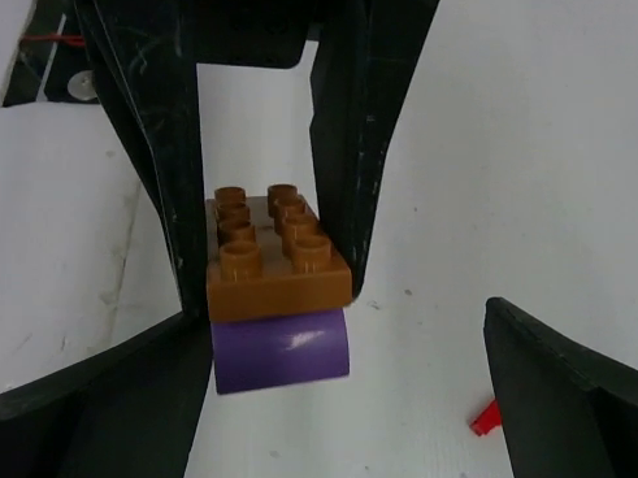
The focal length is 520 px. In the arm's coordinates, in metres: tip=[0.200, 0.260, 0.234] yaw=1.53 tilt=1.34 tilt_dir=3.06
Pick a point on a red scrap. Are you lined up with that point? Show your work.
Red scrap: pixel (484, 420)
Spot straight below the gripper: (349, 313)
Offset right in the picture ≈ 0.106 m
Offset up in the picture ≈ -0.003 m
Picture right, in the arm's axes = (cos(yaw), sin(yaw)) = (cos(1.53), sin(1.53)) = (0.041, 0.999)
Picture up, in the arm's axes = (-sin(yaw), cos(yaw)) = (-0.999, 0.041)
Move = offset right · picture right + offset up · picture up = 0.106 · (0.041, 0.999) + (-0.003) · (-0.999, 0.041) = (0.007, 0.106) m
Goal = tip + move = (0.200, 0.260) + (0.007, 0.106) = (0.207, 0.366) m
Length of the move = √(0.007² + 0.106²) = 0.106 m
Lined up (within 0.02 m)? 0.106 ≥ 0.02, so no
